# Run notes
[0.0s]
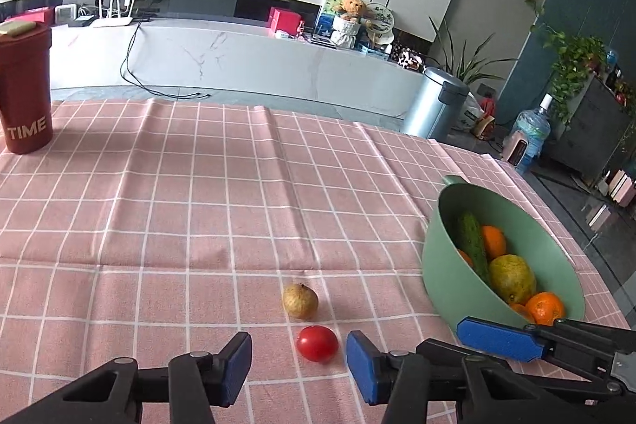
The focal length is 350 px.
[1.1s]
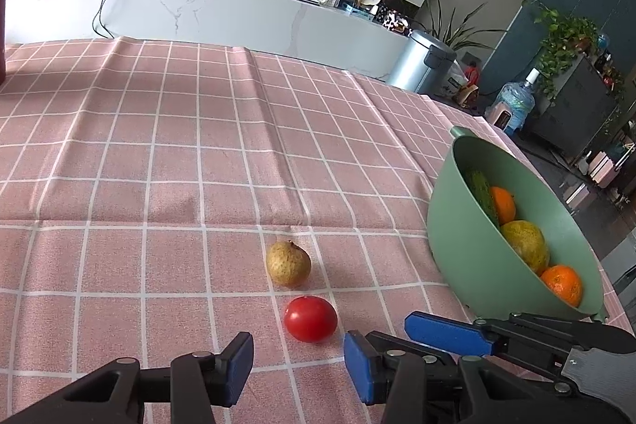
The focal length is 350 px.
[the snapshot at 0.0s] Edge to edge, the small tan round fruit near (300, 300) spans 1.1 inches.
